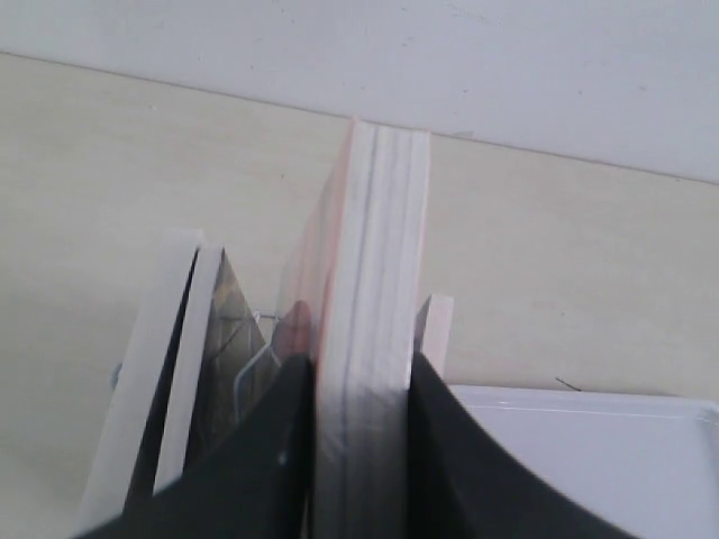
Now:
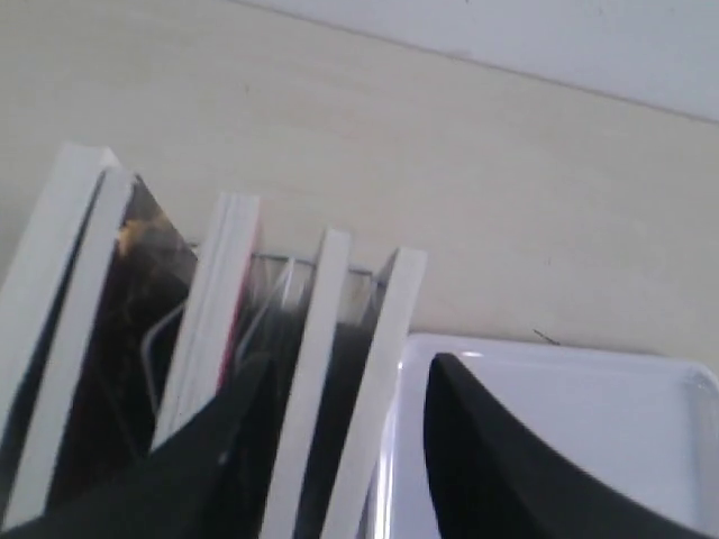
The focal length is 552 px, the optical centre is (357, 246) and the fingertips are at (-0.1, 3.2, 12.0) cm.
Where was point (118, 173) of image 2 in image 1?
[206, 248]
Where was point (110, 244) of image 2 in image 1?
[209, 302]
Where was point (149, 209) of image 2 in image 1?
[230, 276]
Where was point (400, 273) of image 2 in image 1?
[432, 316]
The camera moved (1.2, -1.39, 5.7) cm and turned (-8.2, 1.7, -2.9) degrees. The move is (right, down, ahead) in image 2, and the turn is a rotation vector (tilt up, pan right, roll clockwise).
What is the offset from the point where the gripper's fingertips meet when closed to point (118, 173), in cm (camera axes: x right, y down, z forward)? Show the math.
Match in image 1: (206, 248)
Lens distortion: small
Without the rotation = (206, 248) rotated by (8.2, -1.7, 2.9) degrees = (189, 160)
Disparity in x = 189 - 118 = 71 px
Pixels from centre = 189 - 357 = -168 px
Depth = (focal length * move right - pixels from centre * move ahead) / disparity = (552 * 1.2 - (-168) * 5.7) / 71 = (662.4 - (-957.6)) / 71 = 1620 / 71 = 22.8 cm
Right of the camera = (x - centre x) * depth / focal length = (118 - 357) * 22.8 / 552 = -9.9 cm
Down from the camera = (y - centre y) * depth / focal length = (173 - 246) * 22.8 / 552 = -3.0 cm
From the fingertips = (right, down, depth) - fingertips = (-9.9, -3.0, 22.8) - (-0.1, 3.2, 12.0) = (-9.8, -6.2, 10.8) cm
Would closing now pinch that exact spot? no
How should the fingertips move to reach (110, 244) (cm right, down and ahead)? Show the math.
Match in image 1: (209, 302)
Lens distortion: small
Without the rotation = (209, 302) rotated by (8.2, -1.7, 2.9) degrees = (191, 215)
Disparity in x = 191 - 110 = 81 px
Pixels from centre = 191 - 357 = -166 px
Depth = (focal length * move right - pixels from centre * move ahead) / disparity = (552 * 1.2 - (-166) * 5.7) / 81 = (662.4 - (-946.2)) / 81 = 1608.6 / 81 = 19.9 cm
Right of the camera = (x - centre x) * depth / focal length = (110 - 357) * 19.9 / 552 = -8.9 cm
Down from the camera = (y - centre y) * depth / focal length = (244 - 246) * 19.9 / 552 = -0.1 cm
From the fingertips = (right, down, depth) - fingertips = (-8.9, -0.1, 19.9) - (-0.1, 3.2, 12.0) = (-8.8, -3.3, 7.9) cm
Would closing now pinch that exact spot? no
